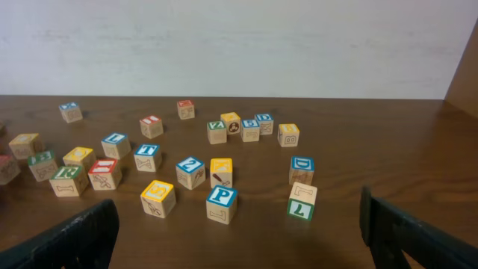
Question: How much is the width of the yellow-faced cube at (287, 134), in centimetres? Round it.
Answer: 4

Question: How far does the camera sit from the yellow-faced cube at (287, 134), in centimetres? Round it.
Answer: 43

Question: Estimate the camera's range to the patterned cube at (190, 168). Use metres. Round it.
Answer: 0.33

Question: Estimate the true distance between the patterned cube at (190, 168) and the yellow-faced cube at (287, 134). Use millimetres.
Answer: 185

